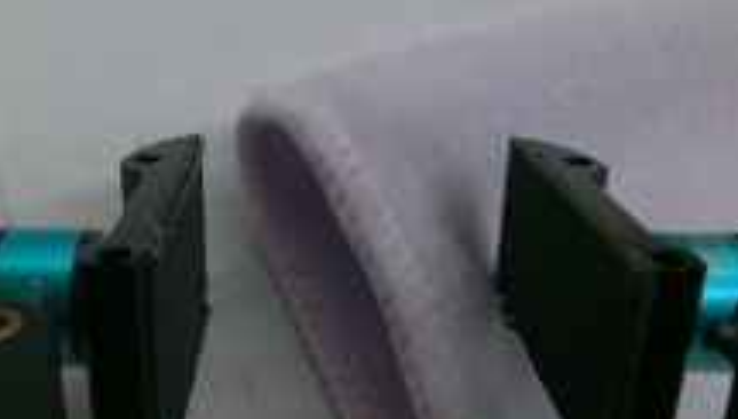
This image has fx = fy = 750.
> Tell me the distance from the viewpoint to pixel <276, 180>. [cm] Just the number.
9.6
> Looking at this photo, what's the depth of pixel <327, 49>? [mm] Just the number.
136
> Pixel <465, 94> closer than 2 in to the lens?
no
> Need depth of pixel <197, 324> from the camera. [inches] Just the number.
3.7
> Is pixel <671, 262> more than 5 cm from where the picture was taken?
yes
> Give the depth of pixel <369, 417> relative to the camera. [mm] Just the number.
91
